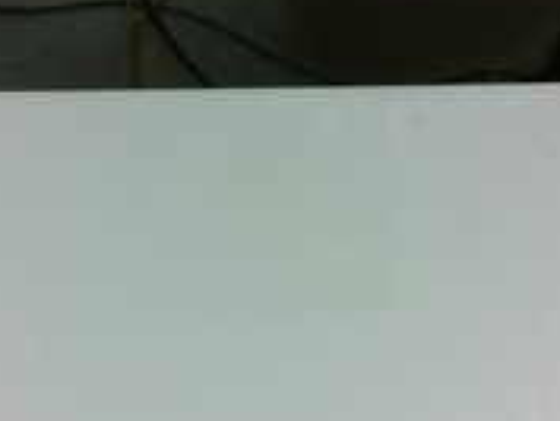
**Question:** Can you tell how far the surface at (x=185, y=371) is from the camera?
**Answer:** around 39.3cm

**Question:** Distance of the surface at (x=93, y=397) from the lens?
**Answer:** around 39.1cm

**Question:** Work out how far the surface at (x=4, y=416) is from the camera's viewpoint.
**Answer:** around 38.9cm

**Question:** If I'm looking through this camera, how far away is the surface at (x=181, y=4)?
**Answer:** around 124.2cm

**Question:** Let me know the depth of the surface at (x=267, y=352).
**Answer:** around 39.5cm

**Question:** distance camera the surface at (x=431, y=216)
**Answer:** around 40.1cm

